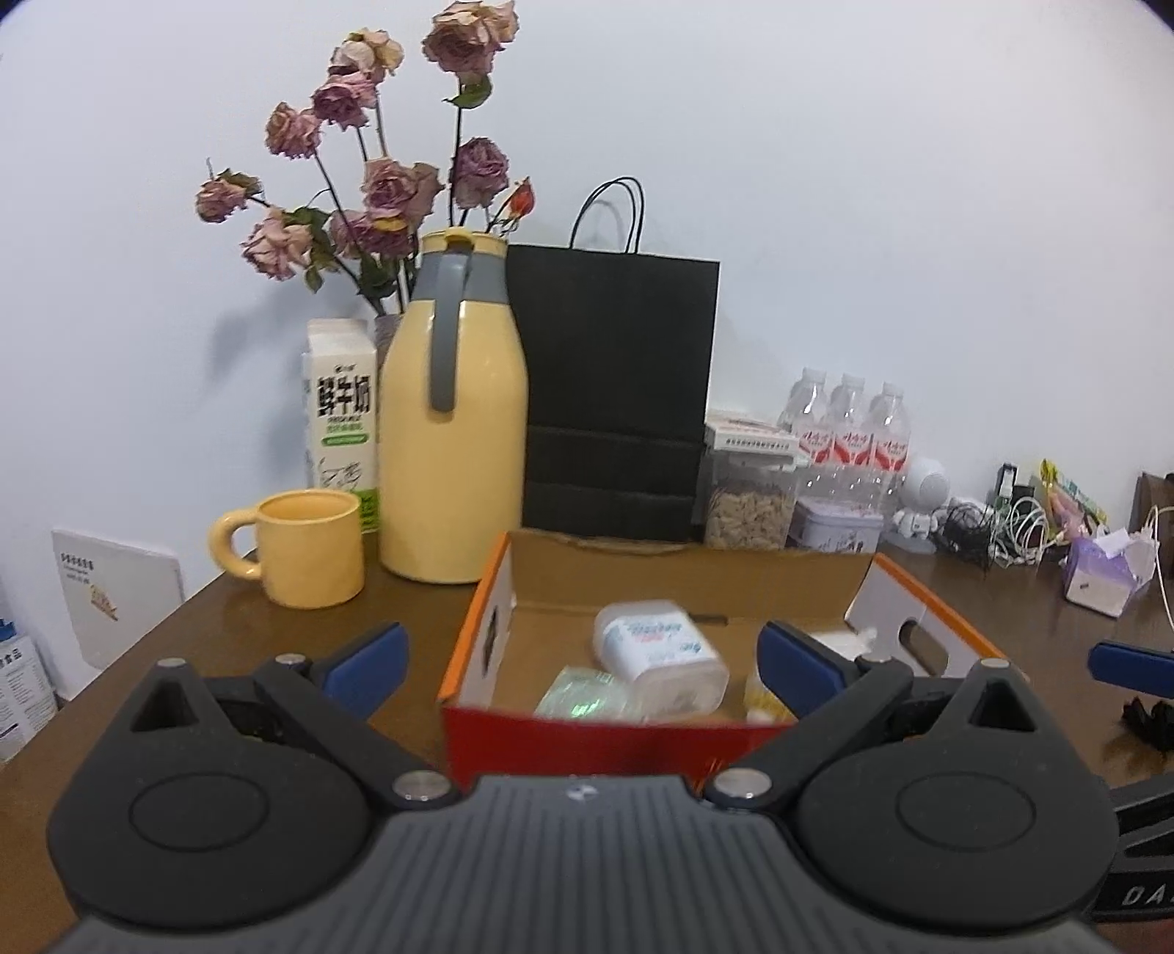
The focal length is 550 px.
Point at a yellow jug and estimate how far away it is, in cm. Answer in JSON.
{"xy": [454, 392], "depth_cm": 41.9}
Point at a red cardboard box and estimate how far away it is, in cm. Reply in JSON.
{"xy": [544, 588], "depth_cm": 43.9}
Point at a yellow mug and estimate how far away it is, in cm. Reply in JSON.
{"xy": [307, 564], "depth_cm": 39.2}
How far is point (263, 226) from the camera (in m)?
0.412
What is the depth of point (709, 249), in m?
0.639
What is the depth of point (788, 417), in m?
0.680
